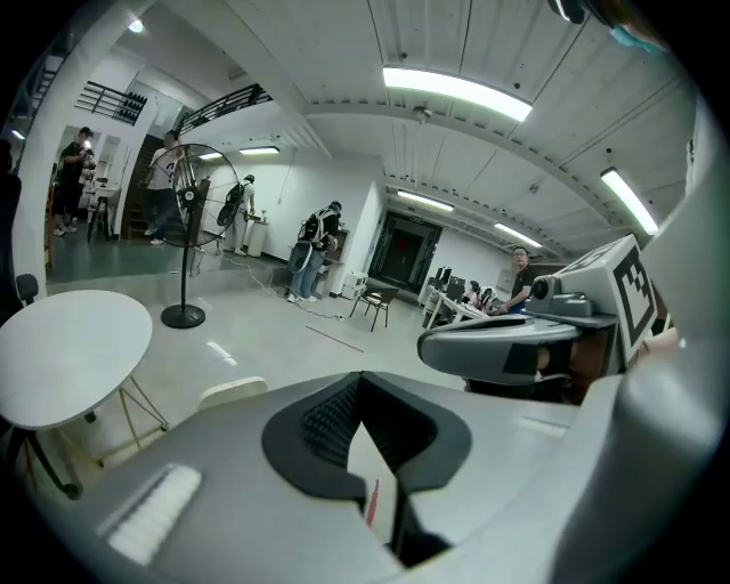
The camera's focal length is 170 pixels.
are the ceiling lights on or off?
they're on
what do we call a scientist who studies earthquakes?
a seismologist
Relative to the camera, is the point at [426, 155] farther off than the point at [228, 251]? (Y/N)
N.
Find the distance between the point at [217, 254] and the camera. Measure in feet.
Depth: 7.6 feet.
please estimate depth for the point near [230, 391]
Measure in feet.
I'd say 0.9 feet.
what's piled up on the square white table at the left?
nothing, and that table is round
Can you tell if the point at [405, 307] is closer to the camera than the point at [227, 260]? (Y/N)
N.
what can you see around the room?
a standing fan, a white table, chairs, several people, desks, ceiling lights and a dark door
